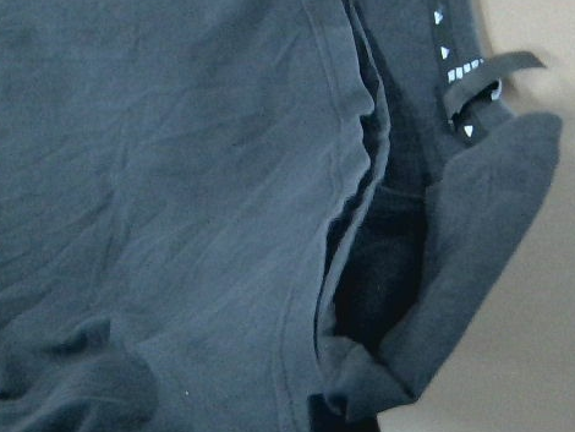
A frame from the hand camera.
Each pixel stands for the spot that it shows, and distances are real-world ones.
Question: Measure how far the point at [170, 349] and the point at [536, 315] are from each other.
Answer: 16.2 cm

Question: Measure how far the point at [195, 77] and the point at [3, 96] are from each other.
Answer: 14.9 cm

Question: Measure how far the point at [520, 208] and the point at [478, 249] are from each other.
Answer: 1.7 cm

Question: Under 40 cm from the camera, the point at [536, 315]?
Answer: yes

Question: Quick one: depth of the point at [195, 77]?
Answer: 33.6 cm

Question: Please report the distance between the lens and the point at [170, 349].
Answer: 26.5 cm

